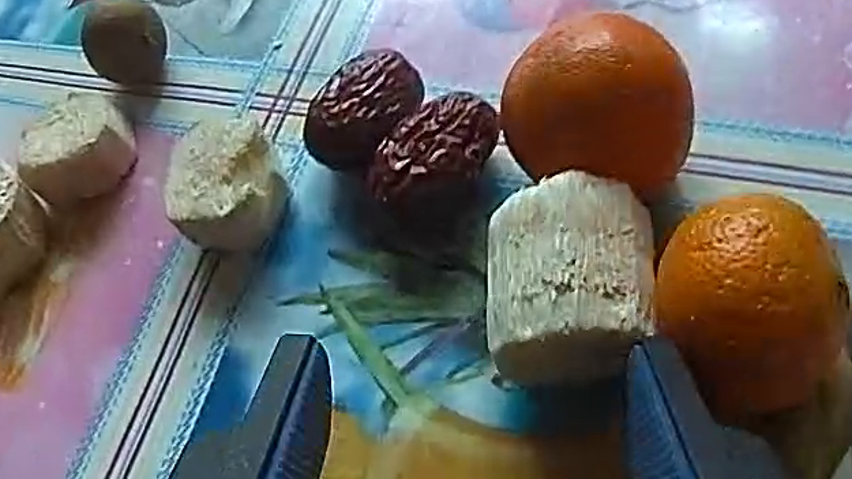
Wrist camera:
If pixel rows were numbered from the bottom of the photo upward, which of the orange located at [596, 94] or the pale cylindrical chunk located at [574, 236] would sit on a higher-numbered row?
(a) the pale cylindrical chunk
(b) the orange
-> b
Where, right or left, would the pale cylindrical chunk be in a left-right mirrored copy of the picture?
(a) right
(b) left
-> b
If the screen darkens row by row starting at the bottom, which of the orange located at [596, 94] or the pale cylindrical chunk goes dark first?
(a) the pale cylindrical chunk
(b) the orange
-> a
